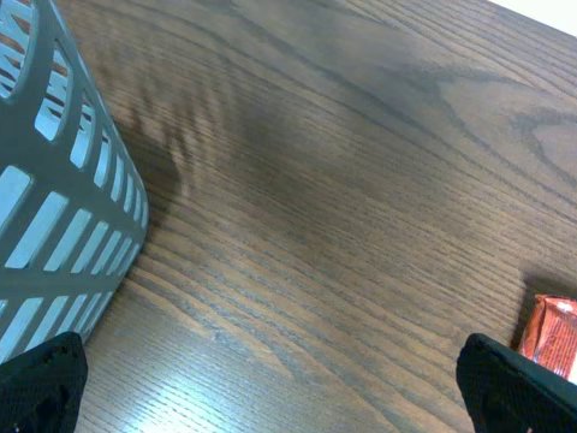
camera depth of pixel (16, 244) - 0.12 m.
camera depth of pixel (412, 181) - 0.30 m.
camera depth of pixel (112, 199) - 0.18 m.
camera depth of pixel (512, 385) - 0.08 m.
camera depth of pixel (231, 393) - 0.26 m.
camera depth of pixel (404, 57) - 0.32 m.
